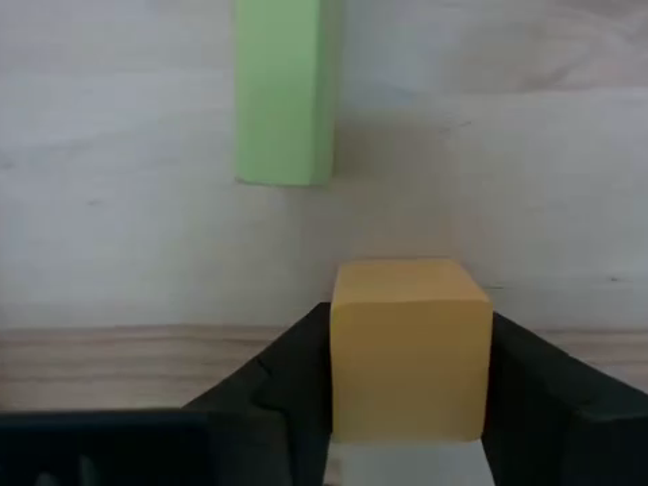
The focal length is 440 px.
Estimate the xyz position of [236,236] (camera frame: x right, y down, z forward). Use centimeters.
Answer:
(-2.1, -0.1, 10.8)

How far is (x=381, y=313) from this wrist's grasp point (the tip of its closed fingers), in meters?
0.032

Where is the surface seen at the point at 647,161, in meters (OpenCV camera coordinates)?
(0.073, -0.019, 0.093)

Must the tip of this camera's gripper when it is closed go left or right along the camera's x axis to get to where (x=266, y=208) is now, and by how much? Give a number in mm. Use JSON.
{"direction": "left", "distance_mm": 32}

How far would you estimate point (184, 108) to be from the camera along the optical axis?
103 mm

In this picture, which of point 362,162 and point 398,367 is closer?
point 398,367

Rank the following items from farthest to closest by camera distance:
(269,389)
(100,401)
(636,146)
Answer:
(100,401) → (636,146) → (269,389)

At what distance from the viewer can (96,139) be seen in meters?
0.107

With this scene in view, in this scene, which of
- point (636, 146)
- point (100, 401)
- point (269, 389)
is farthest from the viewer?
point (100, 401)

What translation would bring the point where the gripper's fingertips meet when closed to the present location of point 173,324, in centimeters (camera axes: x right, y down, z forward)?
(-5.7, 0.1, 0.6)

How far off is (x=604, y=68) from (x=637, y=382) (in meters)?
0.077

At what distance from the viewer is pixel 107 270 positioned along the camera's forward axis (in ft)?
0.372

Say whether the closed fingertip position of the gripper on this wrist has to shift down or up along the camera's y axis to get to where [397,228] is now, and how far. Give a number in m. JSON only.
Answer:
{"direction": "up", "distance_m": 0.024}

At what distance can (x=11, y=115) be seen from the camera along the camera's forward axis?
10.8 centimetres

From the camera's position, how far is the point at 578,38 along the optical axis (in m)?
0.090

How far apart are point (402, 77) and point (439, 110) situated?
0.035 ft

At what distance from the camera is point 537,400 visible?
0.209 feet

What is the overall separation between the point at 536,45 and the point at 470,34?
15 millimetres

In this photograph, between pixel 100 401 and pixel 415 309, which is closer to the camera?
pixel 415 309

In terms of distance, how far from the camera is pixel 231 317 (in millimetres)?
112

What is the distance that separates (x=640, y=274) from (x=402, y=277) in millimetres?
60

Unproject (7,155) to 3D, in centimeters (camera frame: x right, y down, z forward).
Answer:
(-7.6, -2.1, 11.0)

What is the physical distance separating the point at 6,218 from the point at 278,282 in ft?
0.228

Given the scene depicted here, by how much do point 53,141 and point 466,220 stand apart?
0.099 meters

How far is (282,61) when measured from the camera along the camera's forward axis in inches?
2.76

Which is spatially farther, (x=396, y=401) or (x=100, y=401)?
(x=100, y=401)

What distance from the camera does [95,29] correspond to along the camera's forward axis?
0.332 feet
